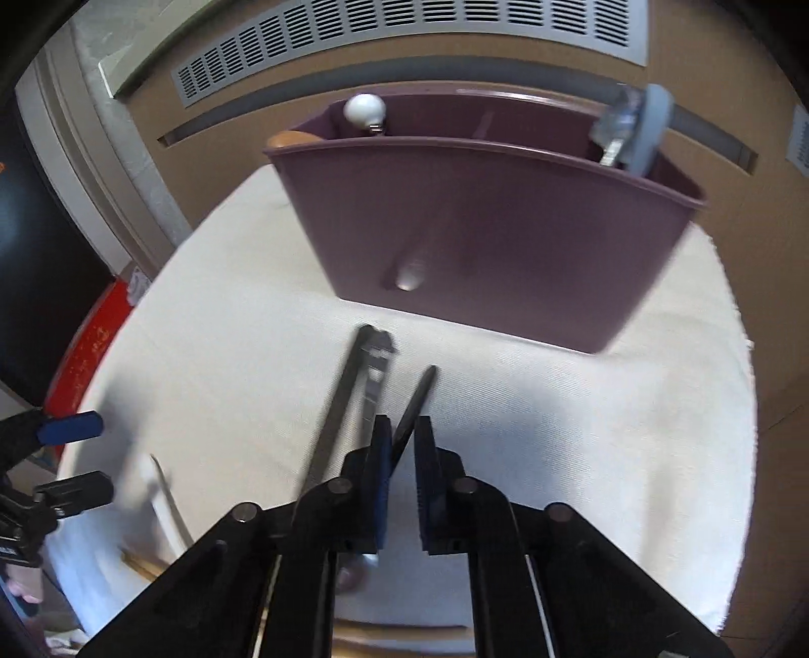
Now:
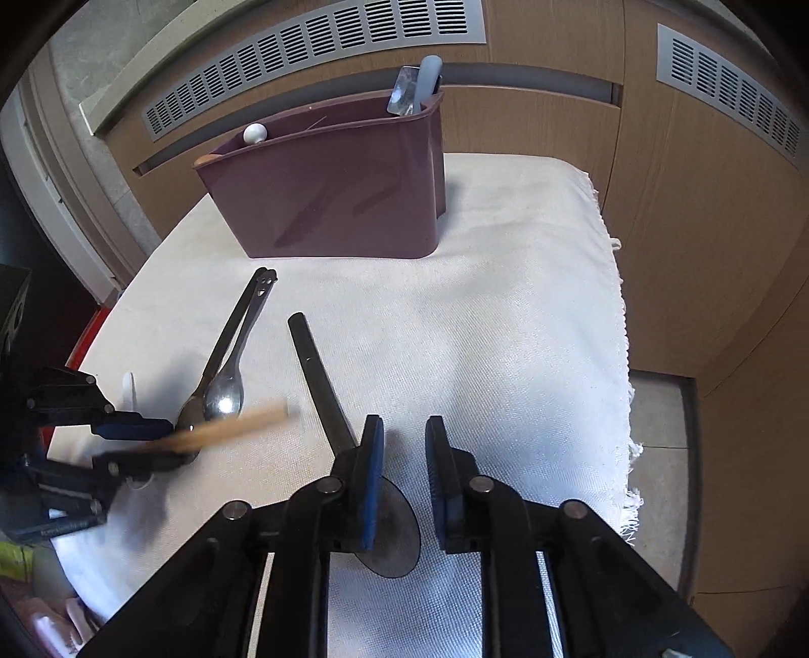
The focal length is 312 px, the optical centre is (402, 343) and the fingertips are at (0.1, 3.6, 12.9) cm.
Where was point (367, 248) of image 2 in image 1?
[529, 326]
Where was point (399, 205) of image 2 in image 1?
[599, 282]
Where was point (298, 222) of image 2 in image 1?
[428, 265]
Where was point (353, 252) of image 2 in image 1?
[505, 327]
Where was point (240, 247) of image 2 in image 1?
[324, 279]
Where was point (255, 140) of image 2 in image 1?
[368, 124]
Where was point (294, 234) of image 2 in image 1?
[417, 280]
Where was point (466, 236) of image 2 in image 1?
[638, 328]
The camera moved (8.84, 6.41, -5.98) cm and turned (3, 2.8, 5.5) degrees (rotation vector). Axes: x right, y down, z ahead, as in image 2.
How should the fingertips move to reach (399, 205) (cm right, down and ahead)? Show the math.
Same point in image 1: (599, 282)
Lens distortion: too large to triangulate
Depth ≈ 17.9 cm
Right of the camera ≈ -0.2 cm
Down from the camera ≈ -8.6 cm
Offset = (right, down, depth) - fingertips = (-0.2, -8.6, 17.9) - (0.1, 3.6, 12.9) = (-0.3, -12.2, 5.0) cm
Would the fingertips close on that exact spot? no
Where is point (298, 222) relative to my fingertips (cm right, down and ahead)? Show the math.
Same point in image 1: (428, 265)
Lens distortion: too large to triangulate
Depth ≈ 20.7 cm
Right of the camera ≈ -7.6 cm
Down from the camera ≈ -8.9 cm
Offset = (right, down, depth) - fingertips = (-7.6, -8.9, 20.7) - (0.1, 3.6, 12.9) = (-7.7, -12.5, 7.8) cm
Would the fingertips close on that exact spot? no
